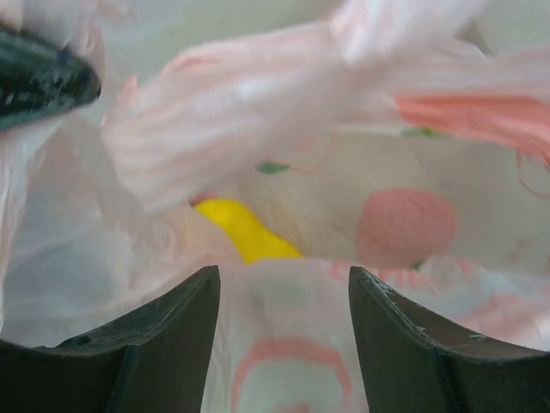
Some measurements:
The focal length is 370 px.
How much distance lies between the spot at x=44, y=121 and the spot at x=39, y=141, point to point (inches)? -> about 0.2 inches
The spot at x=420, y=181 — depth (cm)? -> about 25.9 centimetres
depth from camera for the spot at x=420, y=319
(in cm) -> about 8.7 centimetres
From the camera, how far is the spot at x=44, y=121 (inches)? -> about 4.1 inches
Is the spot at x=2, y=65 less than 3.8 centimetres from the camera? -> no
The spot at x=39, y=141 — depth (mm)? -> about 106 millimetres
